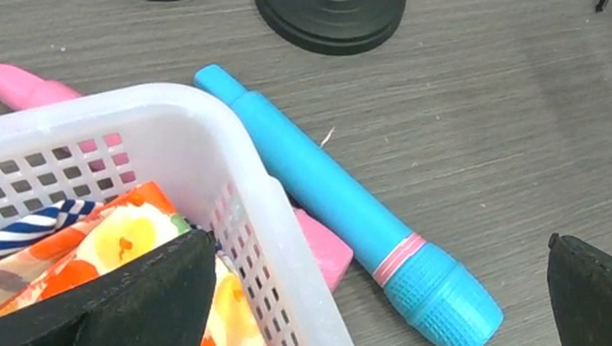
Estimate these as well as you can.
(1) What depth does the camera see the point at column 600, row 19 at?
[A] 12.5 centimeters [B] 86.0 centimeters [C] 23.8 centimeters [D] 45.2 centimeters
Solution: [D]
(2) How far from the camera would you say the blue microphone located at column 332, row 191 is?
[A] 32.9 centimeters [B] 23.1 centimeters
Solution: [A]
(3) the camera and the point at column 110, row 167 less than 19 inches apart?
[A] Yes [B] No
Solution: [A]
